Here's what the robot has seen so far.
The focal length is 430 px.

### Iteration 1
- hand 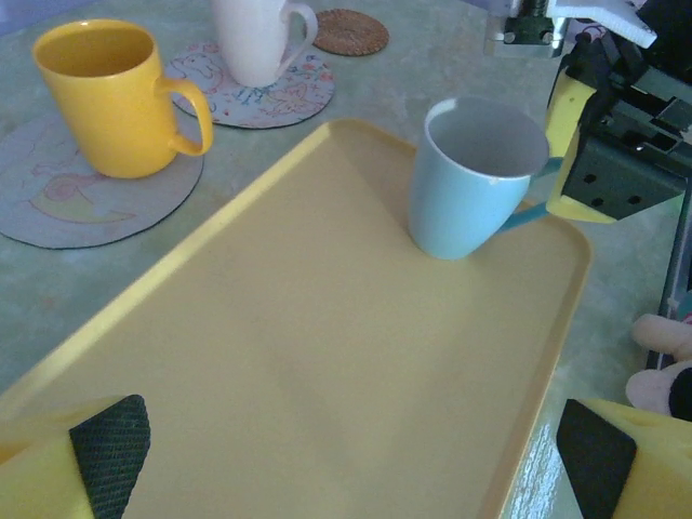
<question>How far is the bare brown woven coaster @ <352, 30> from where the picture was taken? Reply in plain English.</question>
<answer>54.1 cm, roughly.</answer>

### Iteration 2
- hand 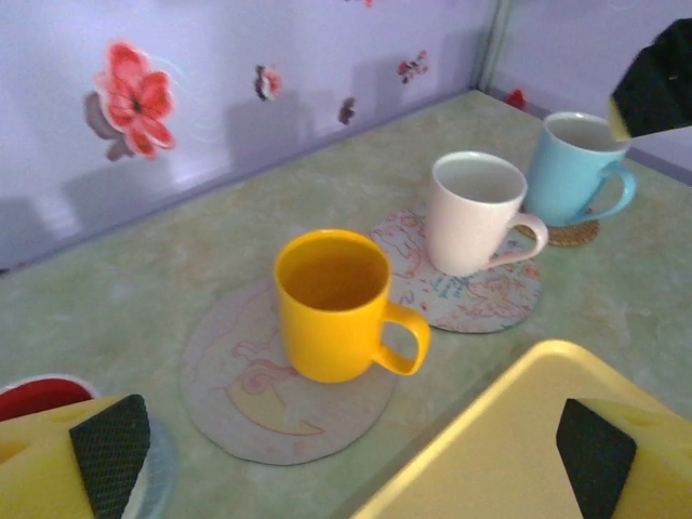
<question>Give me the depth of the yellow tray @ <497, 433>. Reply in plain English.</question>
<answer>Around 31.3 cm.</answer>
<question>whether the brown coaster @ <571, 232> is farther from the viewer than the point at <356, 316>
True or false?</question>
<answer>True</answer>
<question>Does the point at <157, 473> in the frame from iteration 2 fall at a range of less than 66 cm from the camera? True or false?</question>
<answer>True</answer>
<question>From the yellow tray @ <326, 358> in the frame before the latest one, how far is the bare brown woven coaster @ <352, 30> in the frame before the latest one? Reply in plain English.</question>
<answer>~44.1 cm</answer>
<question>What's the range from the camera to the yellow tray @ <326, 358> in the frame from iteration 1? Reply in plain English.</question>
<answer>Its depth is about 28.5 cm.</answer>
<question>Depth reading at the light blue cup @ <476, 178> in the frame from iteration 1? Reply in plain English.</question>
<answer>The camera is 25.6 cm from the light blue cup @ <476, 178> in the frame from iteration 1.</answer>
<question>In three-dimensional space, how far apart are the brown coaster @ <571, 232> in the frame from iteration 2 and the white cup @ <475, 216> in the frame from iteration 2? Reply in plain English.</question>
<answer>roughly 19.2 cm</answer>
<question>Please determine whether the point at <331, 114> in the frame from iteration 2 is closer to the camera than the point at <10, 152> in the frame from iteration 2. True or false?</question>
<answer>False</answer>
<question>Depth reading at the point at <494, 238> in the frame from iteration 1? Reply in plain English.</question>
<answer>It's roughly 36.1 cm from the lens.</answer>
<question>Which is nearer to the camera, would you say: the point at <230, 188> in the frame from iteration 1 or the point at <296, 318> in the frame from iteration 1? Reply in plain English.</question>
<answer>The point at <296, 318> in the frame from iteration 1, by the look of it.</answer>
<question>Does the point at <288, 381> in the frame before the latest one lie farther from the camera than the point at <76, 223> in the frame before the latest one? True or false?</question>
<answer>False</answer>
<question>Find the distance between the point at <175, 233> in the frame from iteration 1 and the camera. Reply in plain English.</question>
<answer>Roughly 33.7 cm from the viewpoint.</answer>
